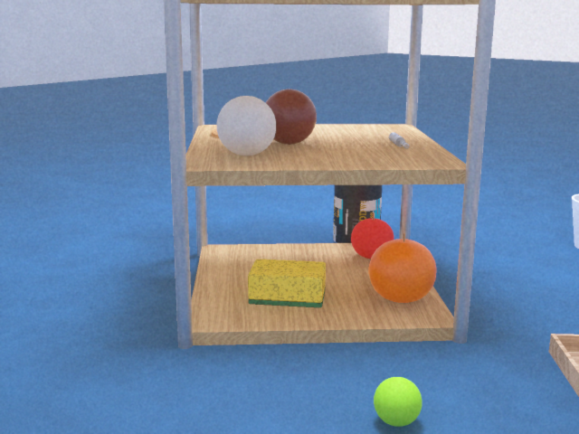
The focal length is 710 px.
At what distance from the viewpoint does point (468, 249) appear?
2.479 ft

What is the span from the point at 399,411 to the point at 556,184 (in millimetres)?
1036

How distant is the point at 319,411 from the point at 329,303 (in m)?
0.215

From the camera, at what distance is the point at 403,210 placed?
105.5 cm

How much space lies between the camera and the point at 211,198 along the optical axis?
1.377m

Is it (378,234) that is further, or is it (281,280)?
(378,234)

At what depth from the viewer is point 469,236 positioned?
0.751 metres

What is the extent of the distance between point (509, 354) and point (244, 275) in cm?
35.4

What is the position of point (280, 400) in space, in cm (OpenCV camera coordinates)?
(-0.9, 17.4, 67.2)

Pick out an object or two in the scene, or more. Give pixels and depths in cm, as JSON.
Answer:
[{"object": "sponge", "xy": [287, 283], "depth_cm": 83.4}, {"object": "ball", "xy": [397, 401], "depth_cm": 61.0}]

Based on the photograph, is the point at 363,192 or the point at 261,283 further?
the point at 363,192

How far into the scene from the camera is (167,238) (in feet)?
3.736

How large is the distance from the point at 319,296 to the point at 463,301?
6.55 inches

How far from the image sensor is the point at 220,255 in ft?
3.330

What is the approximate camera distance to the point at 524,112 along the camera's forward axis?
2543 mm

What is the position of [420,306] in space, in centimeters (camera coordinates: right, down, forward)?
(15.7, 10.7, 84.7)

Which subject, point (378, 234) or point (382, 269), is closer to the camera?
point (382, 269)

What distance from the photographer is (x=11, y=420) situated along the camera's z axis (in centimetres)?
63.5
